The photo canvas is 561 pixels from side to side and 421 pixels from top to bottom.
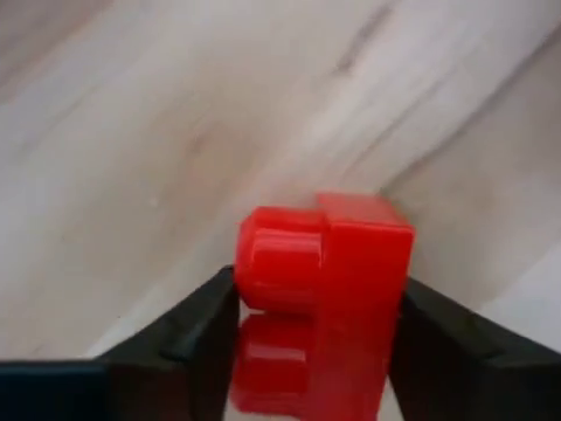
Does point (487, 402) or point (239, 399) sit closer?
point (487, 402)

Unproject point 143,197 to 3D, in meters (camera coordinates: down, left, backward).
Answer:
(-0.004, 0.038, -0.103)

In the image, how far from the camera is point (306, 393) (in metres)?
0.089

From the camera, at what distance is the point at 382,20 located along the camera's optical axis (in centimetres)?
10.1

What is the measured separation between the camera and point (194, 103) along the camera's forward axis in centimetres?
9.9

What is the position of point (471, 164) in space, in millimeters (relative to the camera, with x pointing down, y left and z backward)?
(-14, -57, -114)

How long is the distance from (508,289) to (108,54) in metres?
0.139

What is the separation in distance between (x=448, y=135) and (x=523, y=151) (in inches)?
0.99

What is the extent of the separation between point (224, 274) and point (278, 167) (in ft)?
0.107

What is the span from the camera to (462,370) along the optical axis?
0.063 meters

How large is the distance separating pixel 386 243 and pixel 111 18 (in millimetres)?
84

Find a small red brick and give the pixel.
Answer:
[323,291]

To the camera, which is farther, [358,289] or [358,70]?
[358,70]

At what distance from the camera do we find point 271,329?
0.091 meters

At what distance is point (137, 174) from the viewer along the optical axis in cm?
10.1

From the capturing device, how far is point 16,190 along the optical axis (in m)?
0.098

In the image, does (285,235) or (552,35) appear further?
(552,35)

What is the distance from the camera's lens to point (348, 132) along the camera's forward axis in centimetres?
10.6
